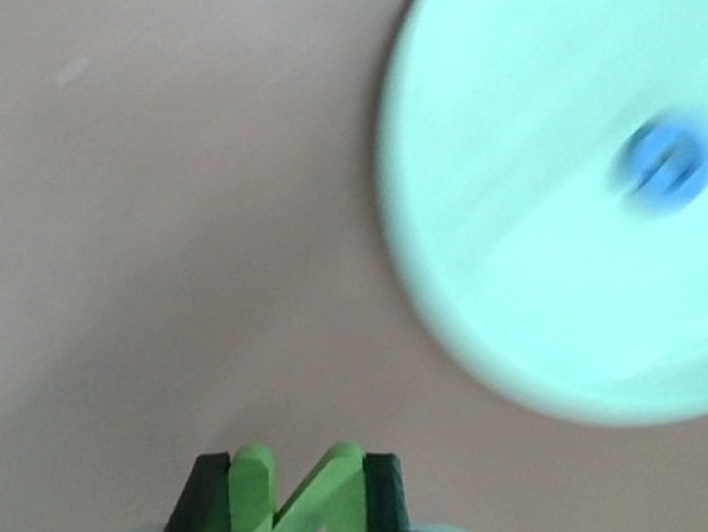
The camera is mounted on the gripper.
Depth of the mint plate at pixel (522, 340) from the viewer (centimeters)? Reply in plain English.
The camera sees the mint plate at pixel (522, 340) at a depth of 24.7 centimetres.
I'd like to know the distance between the mint plate at pixel (522, 340) and the green zigzag letter at pixel (286, 516). I need it in centimeters. Reply in plain English.
The mint plate at pixel (522, 340) and the green zigzag letter at pixel (286, 516) are 12.3 centimetres apart.
Please tell me the depth of pixel (476, 260) as seen from the camera. I need it in centimeters. Reply in plain English.
Relative to the camera, pixel (476, 260) sits at a depth of 24.4 centimetres.
What is the true 3D distance from pixel (253, 300) to pixel (476, 260) (centimeters)? Reply in plain English.
distance from pixel (253, 300) to pixel (476, 260) is roughly 7.8 centimetres
